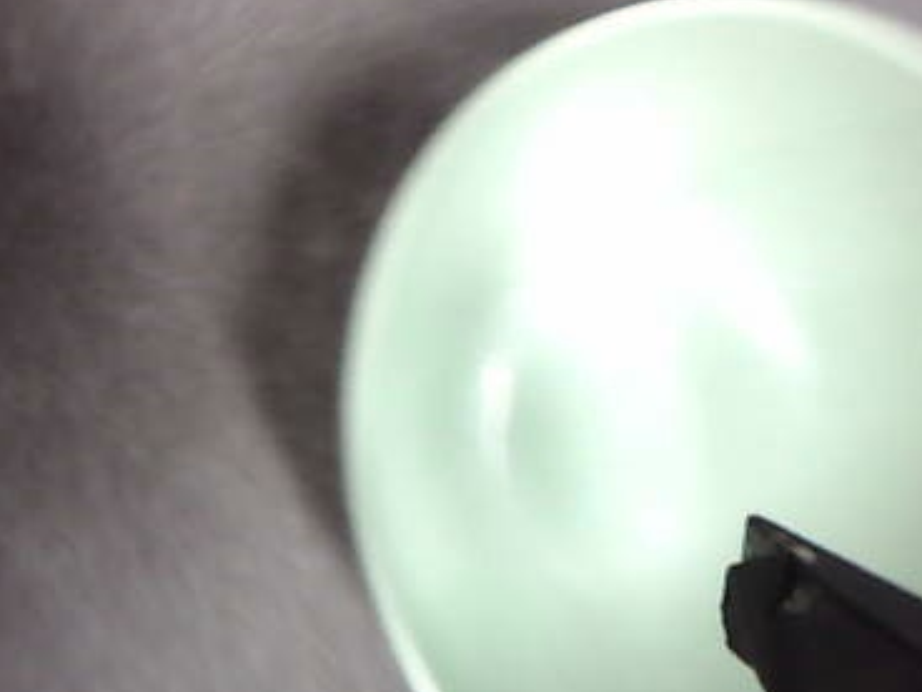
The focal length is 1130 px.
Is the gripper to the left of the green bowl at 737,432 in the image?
yep

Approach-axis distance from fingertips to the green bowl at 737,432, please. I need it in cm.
Roughly 7.8 cm.

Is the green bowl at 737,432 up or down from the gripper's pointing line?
Down.

